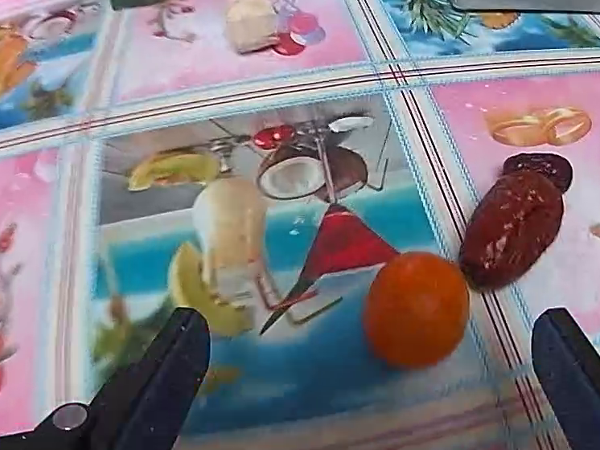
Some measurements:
(1) Scanning the image column by column from left to right, which do you reach first, the dark fruit seen at <550, 165> or the orange seen at <416, 304>?
Solution: The orange
(2) Would a robot be mistaken if it reported that the orange seen at <416, 304> appears right of the dark fruit seen at <550, 165> in the camera image?
Solution: Yes
